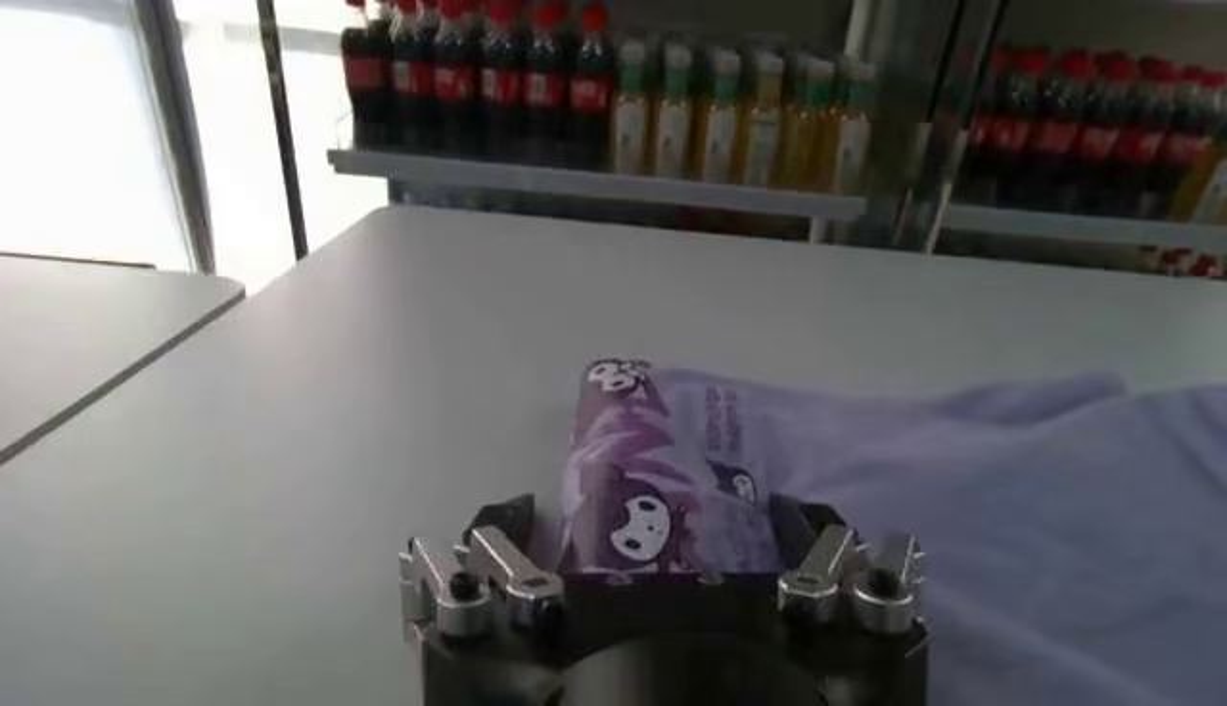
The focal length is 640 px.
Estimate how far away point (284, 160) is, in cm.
95.2
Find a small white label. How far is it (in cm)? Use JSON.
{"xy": [721, 121], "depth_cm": 101.0}
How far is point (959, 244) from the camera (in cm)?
128.4
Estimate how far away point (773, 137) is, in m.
1.02
